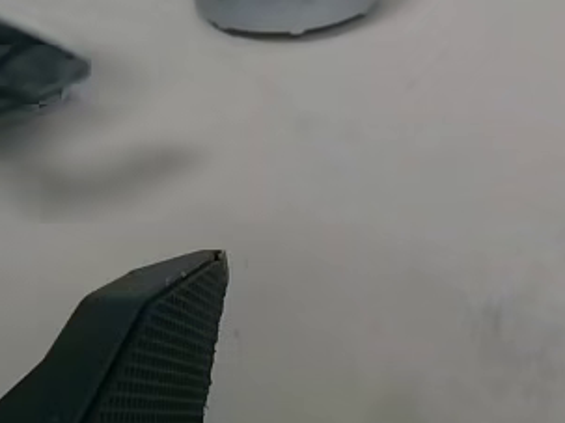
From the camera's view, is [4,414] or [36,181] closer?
[4,414]

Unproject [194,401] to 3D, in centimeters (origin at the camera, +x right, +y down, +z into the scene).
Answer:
(-1.0, 2.3, 9.2)

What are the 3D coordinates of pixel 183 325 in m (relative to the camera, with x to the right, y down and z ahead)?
(-0.011, 0.013, 0.089)

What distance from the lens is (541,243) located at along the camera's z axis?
0.204 meters

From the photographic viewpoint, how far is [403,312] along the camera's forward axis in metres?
0.195

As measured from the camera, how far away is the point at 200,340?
9.5cm

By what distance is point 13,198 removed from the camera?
25.4cm

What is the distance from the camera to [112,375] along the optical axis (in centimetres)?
7.0

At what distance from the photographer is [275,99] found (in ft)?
0.918

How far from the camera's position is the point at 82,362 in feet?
0.236

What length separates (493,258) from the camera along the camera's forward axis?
0.203 m

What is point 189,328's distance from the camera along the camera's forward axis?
0.298 ft

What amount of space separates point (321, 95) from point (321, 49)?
0.035 meters

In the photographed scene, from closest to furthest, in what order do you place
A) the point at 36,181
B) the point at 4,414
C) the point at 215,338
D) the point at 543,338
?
the point at 4,414, the point at 215,338, the point at 543,338, the point at 36,181

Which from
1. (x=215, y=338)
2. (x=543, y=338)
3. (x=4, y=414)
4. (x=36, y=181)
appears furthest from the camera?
(x=36, y=181)

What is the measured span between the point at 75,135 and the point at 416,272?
138 mm

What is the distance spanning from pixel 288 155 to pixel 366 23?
95 mm

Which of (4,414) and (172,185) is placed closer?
(4,414)

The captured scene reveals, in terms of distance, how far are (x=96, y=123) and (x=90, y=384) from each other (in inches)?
8.73

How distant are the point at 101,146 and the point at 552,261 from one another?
0.159 meters

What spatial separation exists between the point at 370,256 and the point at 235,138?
0.256ft

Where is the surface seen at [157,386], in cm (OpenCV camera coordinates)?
(-1.3, 1.8, 7.9)

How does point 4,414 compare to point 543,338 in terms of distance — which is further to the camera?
point 543,338
